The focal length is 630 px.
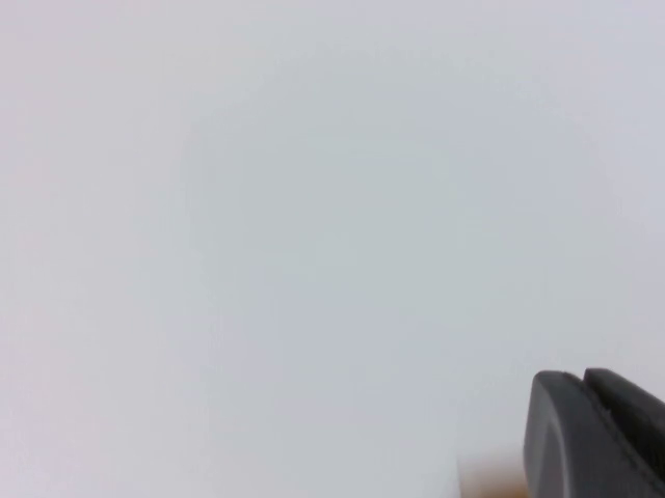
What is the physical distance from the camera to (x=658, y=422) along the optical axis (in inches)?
3.52

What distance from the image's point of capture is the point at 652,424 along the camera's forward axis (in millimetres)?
89

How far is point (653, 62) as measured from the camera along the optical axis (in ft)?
1.438

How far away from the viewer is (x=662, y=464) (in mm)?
84

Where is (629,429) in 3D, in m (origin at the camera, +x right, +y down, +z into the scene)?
(0.043, 0.025, 0.091)

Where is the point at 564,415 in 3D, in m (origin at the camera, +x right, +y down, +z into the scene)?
(0.035, 0.023, 0.093)

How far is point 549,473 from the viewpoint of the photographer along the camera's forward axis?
9.9 cm

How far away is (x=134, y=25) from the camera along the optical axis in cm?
45.3

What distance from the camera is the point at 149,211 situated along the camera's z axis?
453mm

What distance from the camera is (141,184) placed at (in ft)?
1.486

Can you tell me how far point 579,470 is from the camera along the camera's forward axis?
7.9 centimetres
